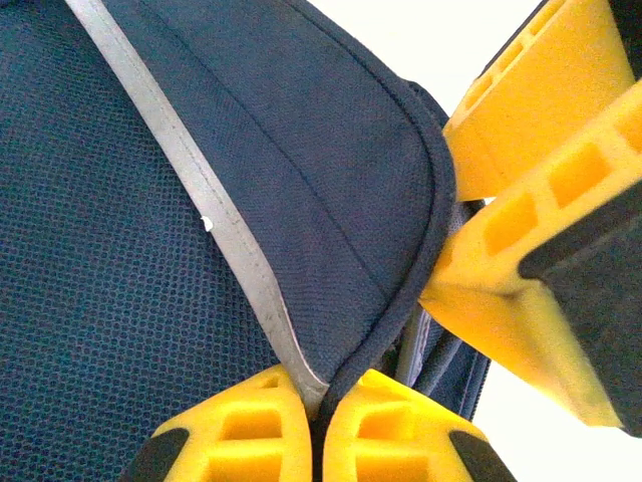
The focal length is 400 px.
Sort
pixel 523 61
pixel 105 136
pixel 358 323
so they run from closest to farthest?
pixel 358 323 → pixel 523 61 → pixel 105 136

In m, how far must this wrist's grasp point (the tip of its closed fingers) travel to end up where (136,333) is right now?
0.055

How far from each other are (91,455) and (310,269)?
78mm

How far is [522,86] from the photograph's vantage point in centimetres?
10.8

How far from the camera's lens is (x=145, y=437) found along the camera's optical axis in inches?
4.04

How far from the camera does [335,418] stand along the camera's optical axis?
6.7cm

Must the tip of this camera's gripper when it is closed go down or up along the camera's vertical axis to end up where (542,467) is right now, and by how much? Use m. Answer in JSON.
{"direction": "down", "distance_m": 0.085}

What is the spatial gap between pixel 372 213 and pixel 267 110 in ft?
0.156

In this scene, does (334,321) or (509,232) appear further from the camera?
(334,321)

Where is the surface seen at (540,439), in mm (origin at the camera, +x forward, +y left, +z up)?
(215, -124, -107)

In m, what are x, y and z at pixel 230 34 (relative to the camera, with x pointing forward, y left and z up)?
(0.125, 0.027, 0.067)

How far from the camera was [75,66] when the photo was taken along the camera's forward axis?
0.143 meters

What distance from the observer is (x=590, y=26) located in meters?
0.096

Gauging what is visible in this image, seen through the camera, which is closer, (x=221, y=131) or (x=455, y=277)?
(x=455, y=277)

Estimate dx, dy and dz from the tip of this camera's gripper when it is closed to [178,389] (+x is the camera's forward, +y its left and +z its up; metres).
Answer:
(0.014, 0.038, -0.006)

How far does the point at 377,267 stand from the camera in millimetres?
88

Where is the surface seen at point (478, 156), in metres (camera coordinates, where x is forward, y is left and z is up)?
(0.123, -0.051, 0.028)

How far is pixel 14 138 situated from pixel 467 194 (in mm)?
154

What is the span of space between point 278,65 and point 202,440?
10.2cm

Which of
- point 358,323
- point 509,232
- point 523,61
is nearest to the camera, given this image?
point 509,232

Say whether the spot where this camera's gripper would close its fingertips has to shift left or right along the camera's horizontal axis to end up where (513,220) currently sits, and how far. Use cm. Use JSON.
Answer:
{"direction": "right", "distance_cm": 3.0}

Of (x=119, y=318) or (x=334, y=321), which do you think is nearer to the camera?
(x=334, y=321)

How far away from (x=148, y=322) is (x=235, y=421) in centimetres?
5.5

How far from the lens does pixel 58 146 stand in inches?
5.24

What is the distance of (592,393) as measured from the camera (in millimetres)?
61

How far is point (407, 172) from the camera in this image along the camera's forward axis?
93 millimetres
